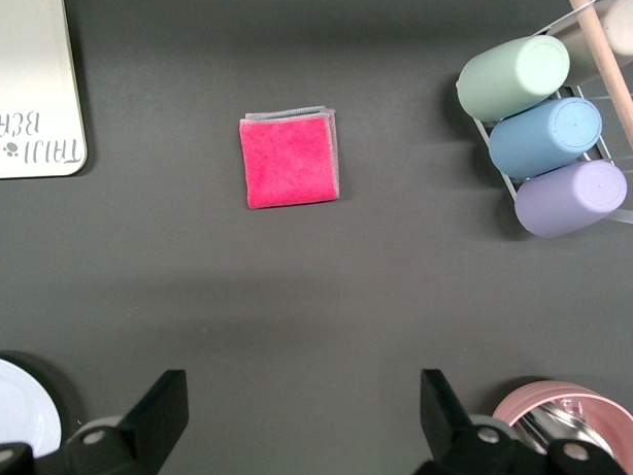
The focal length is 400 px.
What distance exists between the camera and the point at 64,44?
0.52 meters

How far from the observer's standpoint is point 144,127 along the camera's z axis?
1.760ft

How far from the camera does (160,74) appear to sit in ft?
1.72

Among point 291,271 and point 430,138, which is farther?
point 291,271

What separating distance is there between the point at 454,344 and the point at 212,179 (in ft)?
1.37

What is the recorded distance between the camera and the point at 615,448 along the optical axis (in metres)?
0.53

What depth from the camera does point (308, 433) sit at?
61.2cm

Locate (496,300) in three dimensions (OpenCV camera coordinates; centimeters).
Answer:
(25.7, 9.0, 56.3)

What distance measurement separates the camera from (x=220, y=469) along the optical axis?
2.060 feet

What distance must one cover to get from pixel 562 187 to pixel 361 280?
27.4cm

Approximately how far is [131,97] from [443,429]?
55.7 cm

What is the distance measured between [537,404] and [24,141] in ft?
2.50

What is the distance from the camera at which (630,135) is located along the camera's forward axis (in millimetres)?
343

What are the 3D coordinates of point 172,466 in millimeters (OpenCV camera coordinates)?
(-229, 365, 629)

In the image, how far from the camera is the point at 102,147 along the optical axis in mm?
544

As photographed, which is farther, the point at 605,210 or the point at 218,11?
the point at 218,11

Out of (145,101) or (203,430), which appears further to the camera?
(203,430)
